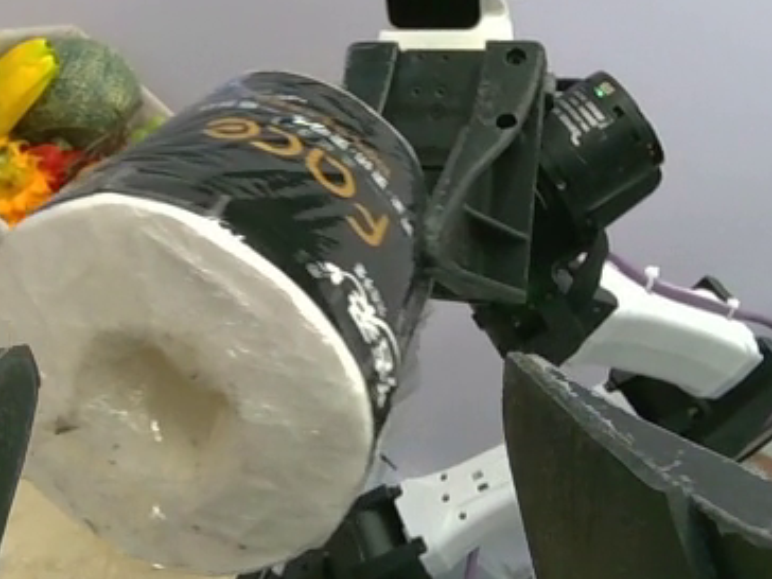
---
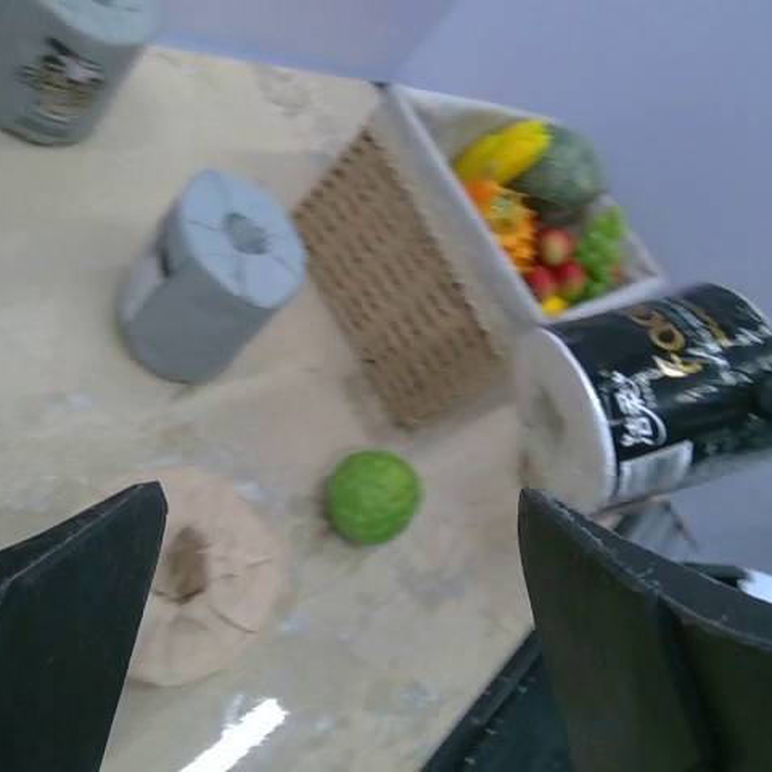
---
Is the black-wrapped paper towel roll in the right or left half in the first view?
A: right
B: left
B
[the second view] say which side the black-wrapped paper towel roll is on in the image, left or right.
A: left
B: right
B
